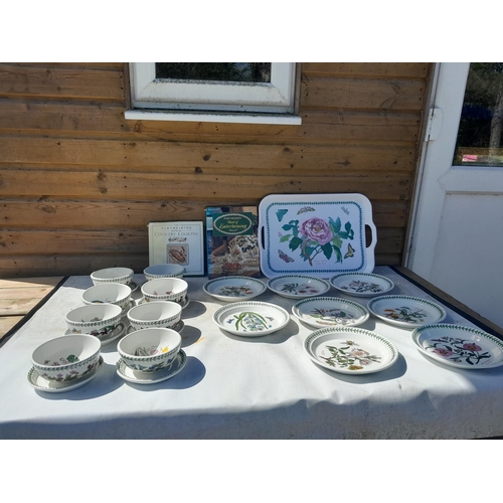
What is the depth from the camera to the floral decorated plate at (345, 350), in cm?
104.7
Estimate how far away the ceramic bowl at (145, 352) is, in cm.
98.9
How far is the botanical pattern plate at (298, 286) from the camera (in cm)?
145.3
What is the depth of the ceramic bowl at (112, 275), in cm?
141.3
